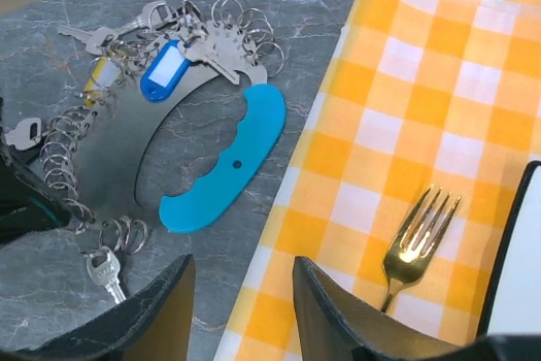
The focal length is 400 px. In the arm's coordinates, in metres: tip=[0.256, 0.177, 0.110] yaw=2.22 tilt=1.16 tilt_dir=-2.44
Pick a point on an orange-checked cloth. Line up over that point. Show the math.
Orange-checked cloth: at (450, 87)
Spot straight below the gripper: (262, 288)
Error right in the image ≈ 0.123 m
Error up in the image ≈ 0.124 m
Image right, in the arm's axes = (cos(yaw), sin(yaw)) = (cos(2.22), sin(2.22)) = (-0.605, 0.797)
Image up, in the arm's axes = (-sin(yaw), cos(yaw)) = (-0.797, -0.605)
Move = error right × image right + error up × image up = 0.123 × (-0.605, 0.797) + 0.124 × (-0.797, -0.605) = (-0.173, 0.023) m
Target = tip + move = (0.256, 0.177) + (-0.173, 0.023) = (0.083, 0.200) m
Distance to move = √((-0.173)² + 0.023²) = 0.175 m
Lined up already (within 0.02 m)? 0.175 ≥ 0.02, so no
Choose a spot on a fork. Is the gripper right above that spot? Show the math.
Fork: at (416, 241)
Spot straight below the gripper: (262, 288)
Error right in the image ≈ 0.089 m
Error up in the image ≈ 0.025 m
Image right, in the arm's axes = (cos(yaw), sin(yaw)) = (cos(2.22), sin(2.22)) = (-0.605, 0.797)
Image up, in the arm's axes = (-sin(yaw), cos(yaw)) = (-0.797, -0.605)
Move = error right × image right + error up × image up = 0.089 × (-0.605, 0.797) + 0.025 × (-0.797, -0.605) = (-0.074, 0.056) m
Target = tip + move = (0.256, 0.177) + (-0.074, 0.056) = (0.182, 0.233) m
Distance to move = √((-0.074)² + 0.056²) = 0.093 m
Lined up (within 0.02 m)? 0.093 ≥ 0.02, so no
